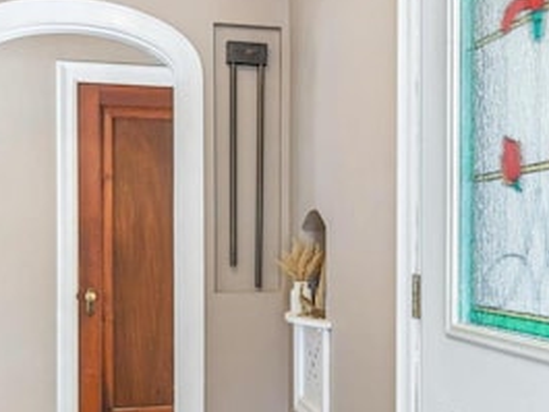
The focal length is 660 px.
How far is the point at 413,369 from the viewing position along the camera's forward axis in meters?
1.66

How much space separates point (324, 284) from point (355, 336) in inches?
17.4

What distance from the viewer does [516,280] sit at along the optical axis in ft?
4.19

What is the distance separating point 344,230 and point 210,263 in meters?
0.83

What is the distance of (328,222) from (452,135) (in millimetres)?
922

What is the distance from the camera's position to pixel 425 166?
164 cm

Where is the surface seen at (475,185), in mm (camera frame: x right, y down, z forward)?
(439, -42, 1449)

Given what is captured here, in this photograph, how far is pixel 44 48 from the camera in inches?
148

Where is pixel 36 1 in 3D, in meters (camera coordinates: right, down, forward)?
(-0.95, -0.81, 2.76)

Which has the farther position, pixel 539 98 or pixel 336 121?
pixel 336 121

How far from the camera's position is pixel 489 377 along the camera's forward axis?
4.36ft

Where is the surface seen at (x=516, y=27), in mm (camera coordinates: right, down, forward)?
(468, -339, 1303)

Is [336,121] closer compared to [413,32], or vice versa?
[413,32]

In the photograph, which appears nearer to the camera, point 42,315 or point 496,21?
point 496,21

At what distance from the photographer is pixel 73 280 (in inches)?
147

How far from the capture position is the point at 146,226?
3867mm

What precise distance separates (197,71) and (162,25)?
0.77ft

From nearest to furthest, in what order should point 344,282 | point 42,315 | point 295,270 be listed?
point 344,282 → point 295,270 → point 42,315

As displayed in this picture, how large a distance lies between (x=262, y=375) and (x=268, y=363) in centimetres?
6

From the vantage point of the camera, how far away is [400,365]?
66.5 inches

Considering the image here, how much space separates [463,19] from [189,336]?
5.80 feet

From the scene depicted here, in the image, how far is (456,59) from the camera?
5.00 ft

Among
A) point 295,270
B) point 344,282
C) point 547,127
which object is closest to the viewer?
point 547,127
